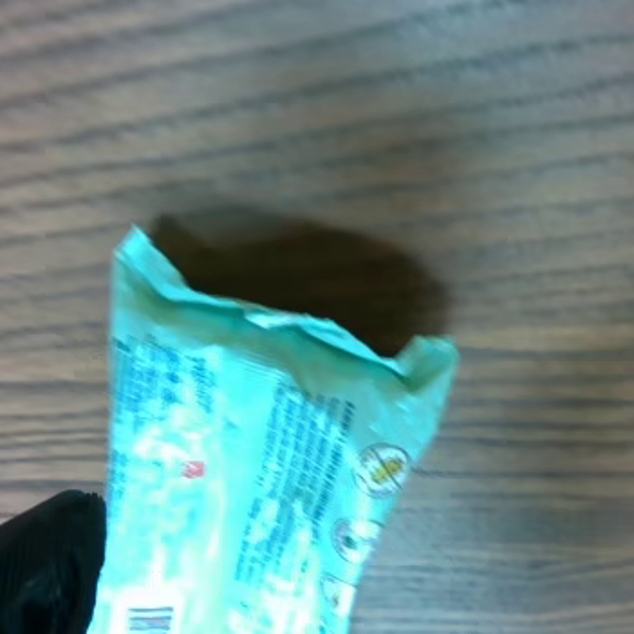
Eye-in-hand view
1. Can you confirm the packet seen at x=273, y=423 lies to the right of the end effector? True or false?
false
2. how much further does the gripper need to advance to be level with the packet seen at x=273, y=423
about 3.4 cm
